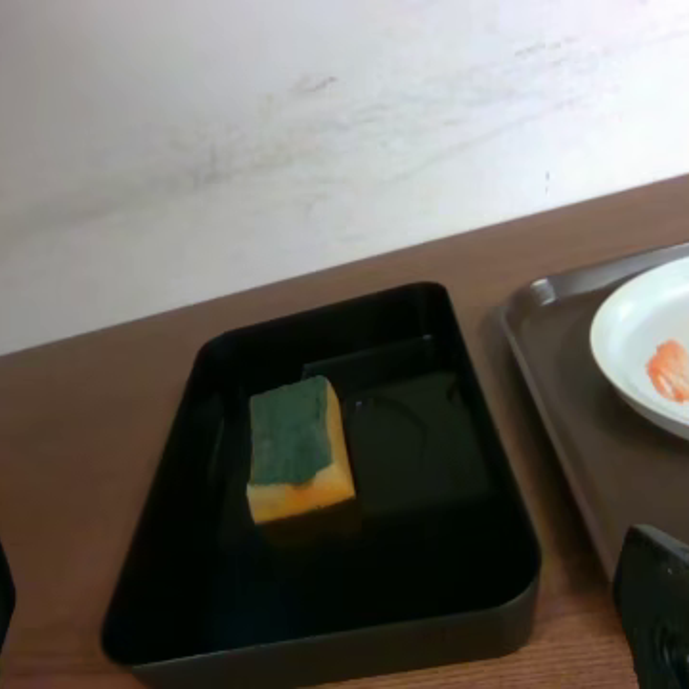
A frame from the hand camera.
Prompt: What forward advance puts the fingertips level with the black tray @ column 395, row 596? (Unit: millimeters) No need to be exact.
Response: 136 millimetres.

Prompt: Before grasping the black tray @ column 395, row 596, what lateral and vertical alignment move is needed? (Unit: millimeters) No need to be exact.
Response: 37 millimetres to the right; 157 millimetres down.

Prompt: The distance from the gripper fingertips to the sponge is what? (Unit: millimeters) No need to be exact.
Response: 240 millimetres.

